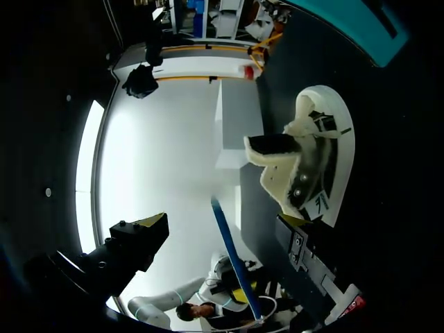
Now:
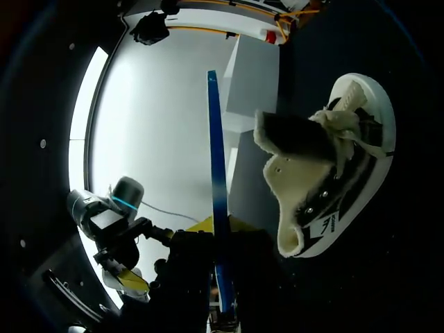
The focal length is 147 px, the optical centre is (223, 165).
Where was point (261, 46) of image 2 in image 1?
[242, 84]
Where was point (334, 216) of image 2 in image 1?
[322, 195]
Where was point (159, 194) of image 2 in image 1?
[172, 241]
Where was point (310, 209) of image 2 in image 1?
[298, 192]
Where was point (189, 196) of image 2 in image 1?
[201, 240]
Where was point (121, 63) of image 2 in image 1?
[117, 117]
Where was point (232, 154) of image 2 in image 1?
[236, 193]
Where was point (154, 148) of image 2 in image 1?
[160, 198]
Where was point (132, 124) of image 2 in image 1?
[136, 176]
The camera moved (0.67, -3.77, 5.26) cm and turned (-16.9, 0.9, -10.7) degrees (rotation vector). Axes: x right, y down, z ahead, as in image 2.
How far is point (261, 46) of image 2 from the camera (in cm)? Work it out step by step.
Match in image 1: (242, 84)
Lens distortion: too large to triangulate
Estimated depth ≈ 33.9 cm
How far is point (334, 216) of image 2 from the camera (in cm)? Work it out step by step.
Match in image 1: (322, 195)
Lens distortion: too large to triangulate
Estimated depth ≈ 11.0 cm
